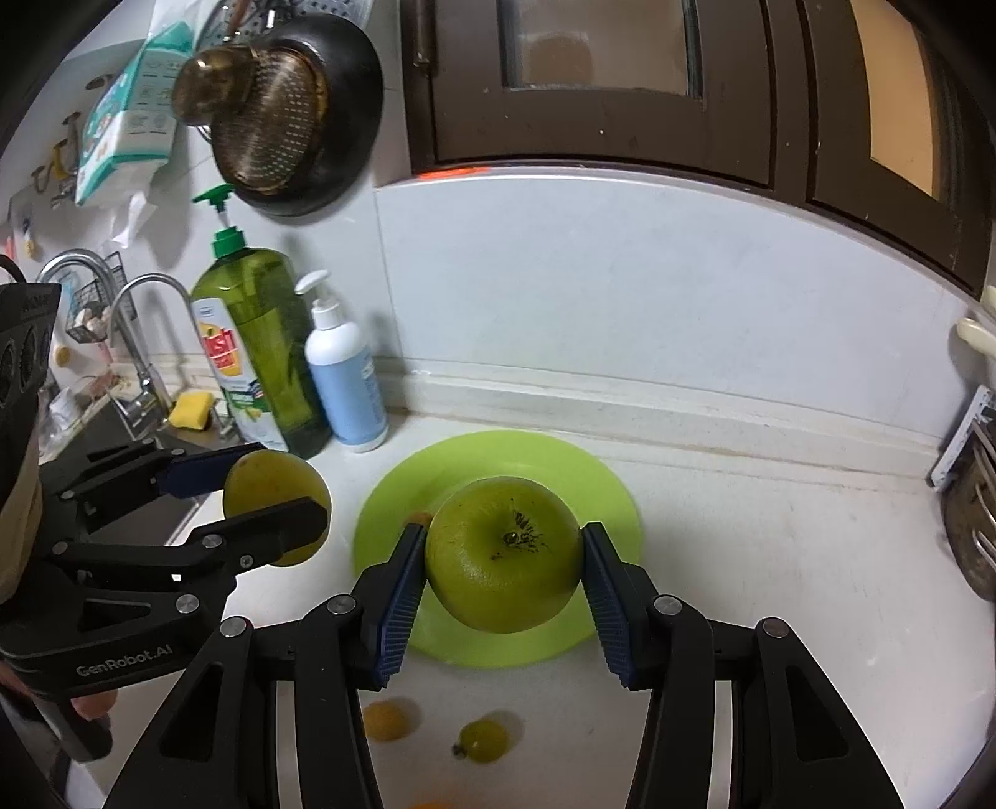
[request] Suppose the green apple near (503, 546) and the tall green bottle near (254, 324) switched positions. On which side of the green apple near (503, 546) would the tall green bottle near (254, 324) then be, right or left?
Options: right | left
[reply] right
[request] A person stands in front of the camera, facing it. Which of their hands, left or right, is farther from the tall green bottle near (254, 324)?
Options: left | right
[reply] left
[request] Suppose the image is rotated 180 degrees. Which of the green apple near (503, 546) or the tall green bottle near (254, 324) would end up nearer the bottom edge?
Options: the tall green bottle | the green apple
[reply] the tall green bottle
